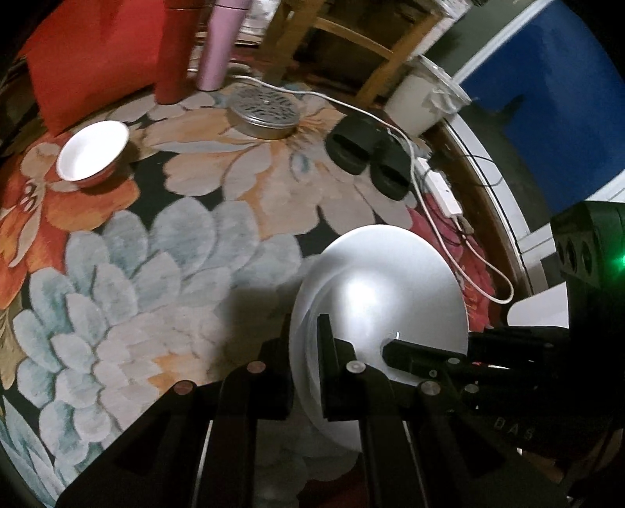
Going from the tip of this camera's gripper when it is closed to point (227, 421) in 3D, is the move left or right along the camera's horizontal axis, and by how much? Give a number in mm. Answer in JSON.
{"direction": "left", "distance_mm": 23}

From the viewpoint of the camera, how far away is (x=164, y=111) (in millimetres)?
304

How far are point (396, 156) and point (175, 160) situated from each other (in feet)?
1.372

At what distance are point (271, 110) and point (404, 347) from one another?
411mm

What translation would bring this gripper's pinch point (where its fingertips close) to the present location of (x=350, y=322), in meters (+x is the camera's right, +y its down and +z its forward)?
(0.025, 0.005, 0.018)

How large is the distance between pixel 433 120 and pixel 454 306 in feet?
2.458

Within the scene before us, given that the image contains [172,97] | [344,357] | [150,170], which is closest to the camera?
[344,357]

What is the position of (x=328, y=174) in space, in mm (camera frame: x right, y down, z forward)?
(29, -150, 403)

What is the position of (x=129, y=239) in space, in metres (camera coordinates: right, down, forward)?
(-0.213, -0.025, 0.221)

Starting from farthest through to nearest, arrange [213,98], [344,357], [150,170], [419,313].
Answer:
[213,98]
[150,170]
[419,313]
[344,357]

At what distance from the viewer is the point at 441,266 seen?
0.416ft

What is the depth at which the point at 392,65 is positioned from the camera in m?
0.451

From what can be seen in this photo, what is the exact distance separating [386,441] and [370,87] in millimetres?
717

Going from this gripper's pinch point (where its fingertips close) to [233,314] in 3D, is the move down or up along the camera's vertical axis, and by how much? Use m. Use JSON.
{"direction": "down", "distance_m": 0.024}

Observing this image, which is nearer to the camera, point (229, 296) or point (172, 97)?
point (229, 296)

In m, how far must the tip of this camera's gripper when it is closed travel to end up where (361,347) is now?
0.043

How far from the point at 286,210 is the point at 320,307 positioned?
222 millimetres

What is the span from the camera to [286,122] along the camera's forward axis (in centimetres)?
35.8

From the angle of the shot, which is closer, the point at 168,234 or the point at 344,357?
the point at 344,357

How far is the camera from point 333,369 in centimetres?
7.9

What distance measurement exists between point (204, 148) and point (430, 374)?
1.259 feet

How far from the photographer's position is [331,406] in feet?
0.214

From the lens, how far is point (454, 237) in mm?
533

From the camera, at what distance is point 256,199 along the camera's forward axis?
31.9cm

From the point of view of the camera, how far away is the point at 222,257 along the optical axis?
0.876 feet

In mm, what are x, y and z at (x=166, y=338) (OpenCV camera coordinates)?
(-149, 80, 205)
